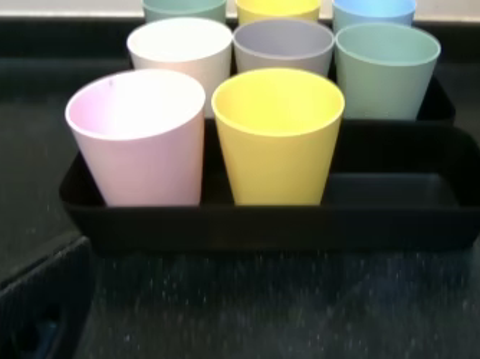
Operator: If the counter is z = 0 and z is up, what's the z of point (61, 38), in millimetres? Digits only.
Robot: 27
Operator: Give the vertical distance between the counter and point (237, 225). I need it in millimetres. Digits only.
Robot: 31
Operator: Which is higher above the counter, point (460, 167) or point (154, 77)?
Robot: point (154, 77)
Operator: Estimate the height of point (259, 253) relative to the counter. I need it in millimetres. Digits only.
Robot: 0
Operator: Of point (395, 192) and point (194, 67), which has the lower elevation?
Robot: point (395, 192)
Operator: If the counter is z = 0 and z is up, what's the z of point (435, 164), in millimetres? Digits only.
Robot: 16
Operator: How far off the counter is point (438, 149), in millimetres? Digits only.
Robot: 28
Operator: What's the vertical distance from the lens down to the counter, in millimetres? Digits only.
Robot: 223
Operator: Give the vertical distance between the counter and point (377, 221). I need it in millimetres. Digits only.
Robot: 33
